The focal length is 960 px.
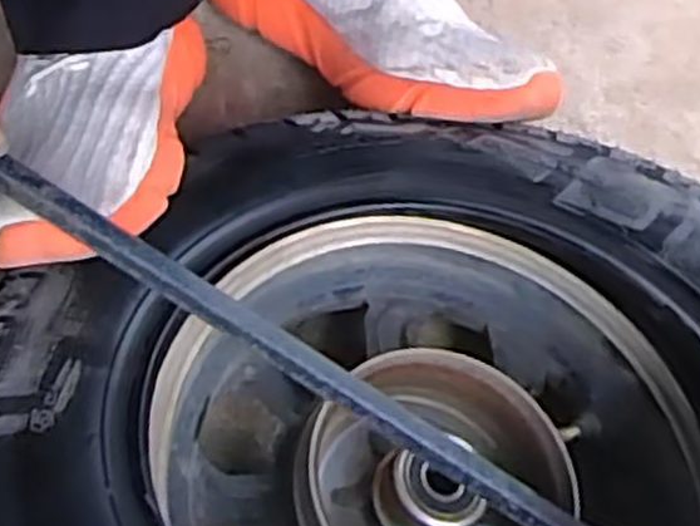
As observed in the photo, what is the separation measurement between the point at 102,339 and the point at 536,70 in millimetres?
273

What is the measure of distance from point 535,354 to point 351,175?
0.137 m

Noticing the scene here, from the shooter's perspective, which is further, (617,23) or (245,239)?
(617,23)

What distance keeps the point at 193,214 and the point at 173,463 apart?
0.122 m

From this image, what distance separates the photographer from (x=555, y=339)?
0.518 meters

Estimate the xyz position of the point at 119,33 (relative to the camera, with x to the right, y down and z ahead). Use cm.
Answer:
(-11.7, -11.6, 47.0)

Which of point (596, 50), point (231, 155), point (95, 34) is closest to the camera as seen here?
point (95, 34)

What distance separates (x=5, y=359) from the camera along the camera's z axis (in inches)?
15.64

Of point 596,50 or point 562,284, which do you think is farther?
point 596,50

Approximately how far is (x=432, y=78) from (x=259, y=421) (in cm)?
21.0

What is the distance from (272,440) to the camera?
51.5 cm

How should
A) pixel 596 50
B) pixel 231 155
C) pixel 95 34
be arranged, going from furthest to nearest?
pixel 596 50, pixel 231 155, pixel 95 34

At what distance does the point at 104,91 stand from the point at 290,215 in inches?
4.33

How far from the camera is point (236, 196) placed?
1.587ft

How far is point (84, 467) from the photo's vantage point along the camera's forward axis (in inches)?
14.53

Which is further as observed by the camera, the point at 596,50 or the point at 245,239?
the point at 596,50

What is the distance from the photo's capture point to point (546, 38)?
718 millimetres

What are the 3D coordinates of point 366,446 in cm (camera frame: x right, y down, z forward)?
(0.7, 9.0, 48.1)

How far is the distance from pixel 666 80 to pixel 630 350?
1.047 ft

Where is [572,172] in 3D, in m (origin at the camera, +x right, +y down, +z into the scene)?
(0.114, -0.047, 0.508)

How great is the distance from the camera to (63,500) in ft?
1.170

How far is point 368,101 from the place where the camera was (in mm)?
557

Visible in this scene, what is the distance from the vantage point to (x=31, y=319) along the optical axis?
41.3cm
